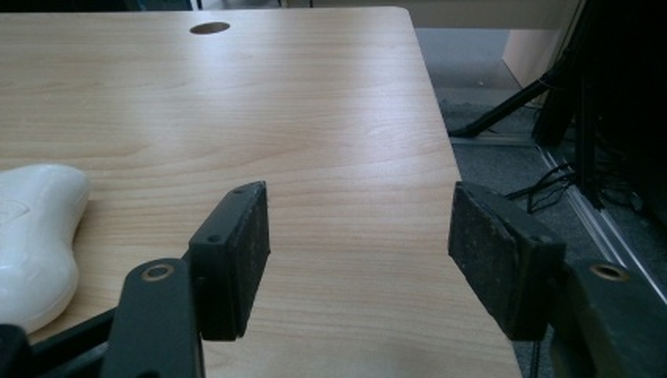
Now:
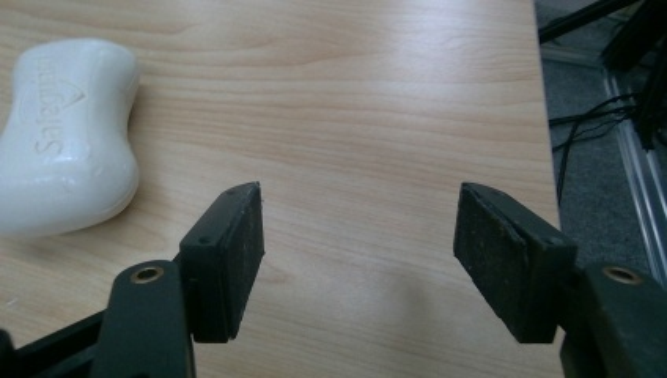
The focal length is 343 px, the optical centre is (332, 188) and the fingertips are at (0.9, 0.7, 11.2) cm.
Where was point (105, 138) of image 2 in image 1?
[44, 245]
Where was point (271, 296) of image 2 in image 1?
out of view
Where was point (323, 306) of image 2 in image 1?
out of view
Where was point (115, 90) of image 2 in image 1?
[62, 204]
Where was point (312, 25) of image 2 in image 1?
[251, 134]
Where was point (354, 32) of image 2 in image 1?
[288, 134]
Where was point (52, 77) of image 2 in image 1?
[1, 199]
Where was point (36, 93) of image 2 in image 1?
out of view
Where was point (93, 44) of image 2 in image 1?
[46, 168]
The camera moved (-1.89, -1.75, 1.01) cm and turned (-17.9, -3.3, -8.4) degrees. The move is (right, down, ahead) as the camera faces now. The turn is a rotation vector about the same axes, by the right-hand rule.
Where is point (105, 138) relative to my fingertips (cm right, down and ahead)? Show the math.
Match in image 1: (44, 245)
Lens distortion: small
Without the rotation = (44, 245) rotated by (17.9, 3.3, 8.4) degrees = (75, 97)
Disparity in y = 97 - 138 = -41 px
Pixels from centre = 97 - 188 = -91 px
Depth = (focal length * move down - pixels from centre * move ahead) / disparity = (343 * (-1.75) - (-91) * 1.01) / (-41) = (-600.25 - (-91.91)) / (-41) = -508.34 / (-41) = 12.4 cm
Right of the camera = (x - centre x) * depth / focal length = (105 - 332) * 12.4 / 343 = -8.2 cm
Down from the camera = (y - centre y) * depth / focal length = (138 - 188) * 12.4 / 343 = -1.8 cm
From the fingertips = (right, down, depth) - fingertips = (-8.2, -1.8, 12.4) - (0.9, 0.7, 11.2) = (-9.1, -2.5, 1.2) cm
Between the fingers? no
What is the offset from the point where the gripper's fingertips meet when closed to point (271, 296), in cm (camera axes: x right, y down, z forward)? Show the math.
Match in image 1: out of view, so can't triangulate
Depth ≈ 12.3 cm
Right of the camera = (x - centre x) * depth / focal length = (271 - 332) * 12.3 / 343 = -2.2 cm
Down from the camera = (y - centre y) * depth / focal length = (296 - 188) * 12.3 / 343 = 3.9 cm
From the fingertips = (right, down, depth) - fingertips = (-2.2, 3.9, 12.3) - (0.9, 0.7, 11.2) = (-3.1, 3.2, 1.1) cm
Between the fingers? no
